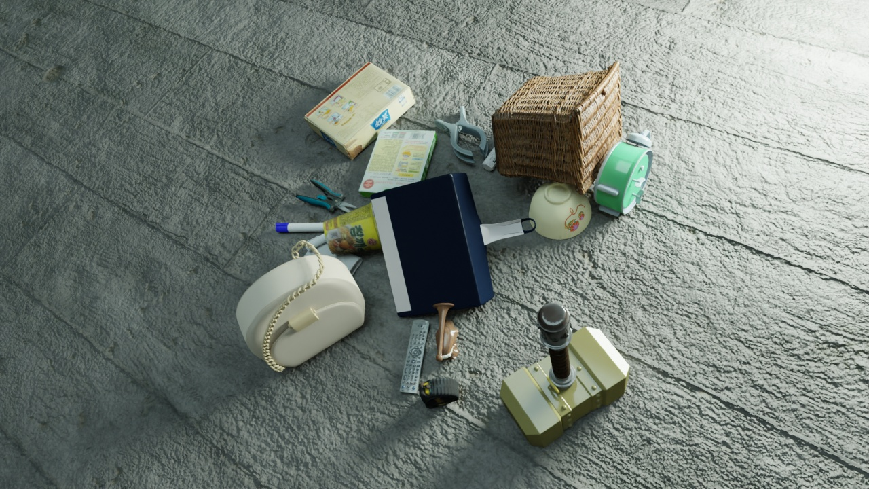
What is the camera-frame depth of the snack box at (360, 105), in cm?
142.3
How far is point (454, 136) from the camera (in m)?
1.309
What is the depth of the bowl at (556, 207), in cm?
116.5
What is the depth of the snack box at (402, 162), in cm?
133.4
